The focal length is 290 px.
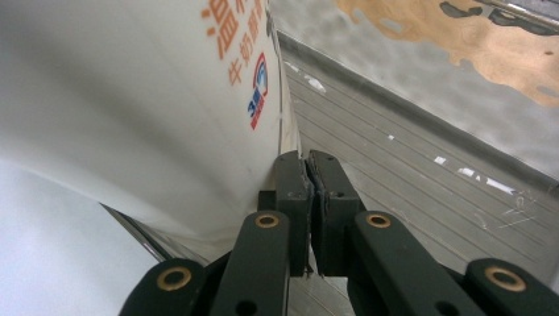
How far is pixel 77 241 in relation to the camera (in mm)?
159

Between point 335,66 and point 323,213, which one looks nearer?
point 323,213

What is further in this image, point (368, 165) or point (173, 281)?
point (368, 165)

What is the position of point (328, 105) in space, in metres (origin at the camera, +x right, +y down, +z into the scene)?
(0.033, -0.034, 0.186)

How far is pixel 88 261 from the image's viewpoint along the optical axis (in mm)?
154

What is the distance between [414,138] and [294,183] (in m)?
0.116

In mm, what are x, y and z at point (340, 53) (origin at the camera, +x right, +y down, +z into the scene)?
(42, -71, 191)

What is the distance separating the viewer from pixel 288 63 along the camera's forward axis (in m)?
0.203

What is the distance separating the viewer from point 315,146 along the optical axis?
0.175m

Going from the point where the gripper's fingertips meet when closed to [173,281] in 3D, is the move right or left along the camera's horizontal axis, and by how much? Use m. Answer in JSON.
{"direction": "left", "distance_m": 0.030}

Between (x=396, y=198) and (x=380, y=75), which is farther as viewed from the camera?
(x=380, y=75)

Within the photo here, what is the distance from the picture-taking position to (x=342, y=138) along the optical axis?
17.6cm

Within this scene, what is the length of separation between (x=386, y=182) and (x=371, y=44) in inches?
3.26

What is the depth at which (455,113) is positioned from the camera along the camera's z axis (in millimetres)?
167

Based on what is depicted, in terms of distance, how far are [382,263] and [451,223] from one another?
12.0 cm

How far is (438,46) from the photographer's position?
144 mm

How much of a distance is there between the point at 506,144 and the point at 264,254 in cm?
16.7

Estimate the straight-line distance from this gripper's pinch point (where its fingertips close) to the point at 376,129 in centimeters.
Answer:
8.7

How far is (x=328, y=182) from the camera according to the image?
87mm

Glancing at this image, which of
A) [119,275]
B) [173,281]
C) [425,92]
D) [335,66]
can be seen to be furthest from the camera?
[335,66]

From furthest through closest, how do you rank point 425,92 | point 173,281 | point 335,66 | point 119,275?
point 335,66
point 425,92
point 119,275
point 173,281

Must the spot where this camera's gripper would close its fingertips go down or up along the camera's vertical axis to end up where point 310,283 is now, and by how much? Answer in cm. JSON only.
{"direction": "down", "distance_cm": 5.5}

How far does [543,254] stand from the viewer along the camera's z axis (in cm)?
14.3

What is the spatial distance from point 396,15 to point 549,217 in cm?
13.3

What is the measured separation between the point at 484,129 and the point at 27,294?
0.868 ft

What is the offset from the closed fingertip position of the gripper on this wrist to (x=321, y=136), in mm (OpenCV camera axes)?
(17, -22, 66)

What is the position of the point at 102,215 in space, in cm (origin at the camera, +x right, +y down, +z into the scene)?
(-10.2, 3.3, 16.4)
